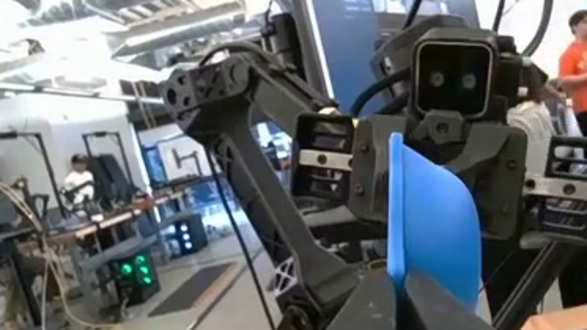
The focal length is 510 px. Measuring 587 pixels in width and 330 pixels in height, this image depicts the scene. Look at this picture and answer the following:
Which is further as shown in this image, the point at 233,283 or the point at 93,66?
the point at 93,66

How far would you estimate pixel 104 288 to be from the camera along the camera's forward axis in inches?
188.59

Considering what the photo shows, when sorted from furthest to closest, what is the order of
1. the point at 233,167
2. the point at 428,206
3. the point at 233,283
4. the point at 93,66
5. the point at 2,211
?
1. the point at 93,66
2. the point at 233,283
3. the point at 2,211
4. the point at 233,167
5. the point at 428,206

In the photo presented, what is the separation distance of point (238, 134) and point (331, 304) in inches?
7.80

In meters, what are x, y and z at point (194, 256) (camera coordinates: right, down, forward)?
(-1.150, 1.091, 6.073)

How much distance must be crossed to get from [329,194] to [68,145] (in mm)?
5647

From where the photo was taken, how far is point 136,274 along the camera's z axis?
5008 mm

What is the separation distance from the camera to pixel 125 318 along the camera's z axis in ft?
14.912

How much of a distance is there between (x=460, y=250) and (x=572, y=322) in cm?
56.2

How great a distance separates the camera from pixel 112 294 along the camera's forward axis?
190.15 inches

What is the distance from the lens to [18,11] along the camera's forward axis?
4.706 metres

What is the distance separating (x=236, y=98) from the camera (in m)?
0.521

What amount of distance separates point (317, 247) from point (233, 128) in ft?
0.495

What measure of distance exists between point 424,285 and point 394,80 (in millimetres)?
288

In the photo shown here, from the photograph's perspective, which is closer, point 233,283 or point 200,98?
point 200,98

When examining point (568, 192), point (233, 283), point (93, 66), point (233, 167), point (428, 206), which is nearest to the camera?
point (428, 206)

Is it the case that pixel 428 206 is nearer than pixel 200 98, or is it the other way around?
pixel 428 206

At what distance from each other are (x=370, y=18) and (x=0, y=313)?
15.179ft

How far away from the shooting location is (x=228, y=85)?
508mm

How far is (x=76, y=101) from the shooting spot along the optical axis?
5.691 meters

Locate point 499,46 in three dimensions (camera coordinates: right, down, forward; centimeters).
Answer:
(12.5, -7.2, 30.5)

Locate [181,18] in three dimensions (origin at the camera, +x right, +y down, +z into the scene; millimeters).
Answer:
(-1085, -1445, 5327)

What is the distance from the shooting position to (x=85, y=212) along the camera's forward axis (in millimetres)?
4893
